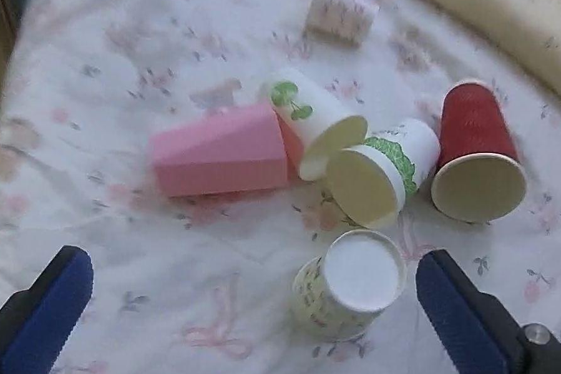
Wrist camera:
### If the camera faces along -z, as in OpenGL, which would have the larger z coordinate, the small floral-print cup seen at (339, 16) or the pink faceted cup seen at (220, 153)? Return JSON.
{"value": "the pink faceted cup"}

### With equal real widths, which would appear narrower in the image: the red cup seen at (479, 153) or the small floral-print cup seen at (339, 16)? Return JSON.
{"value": "the small floral-print cup"}

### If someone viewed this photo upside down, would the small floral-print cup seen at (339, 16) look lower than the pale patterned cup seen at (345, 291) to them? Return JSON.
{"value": "yes"}

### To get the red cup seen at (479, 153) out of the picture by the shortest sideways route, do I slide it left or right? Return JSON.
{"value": "right"}

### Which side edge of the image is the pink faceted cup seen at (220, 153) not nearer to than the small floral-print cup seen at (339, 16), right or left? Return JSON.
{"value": "right"}

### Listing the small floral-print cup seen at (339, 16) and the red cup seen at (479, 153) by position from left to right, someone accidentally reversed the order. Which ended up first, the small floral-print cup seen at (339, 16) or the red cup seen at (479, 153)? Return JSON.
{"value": "the red cup"}

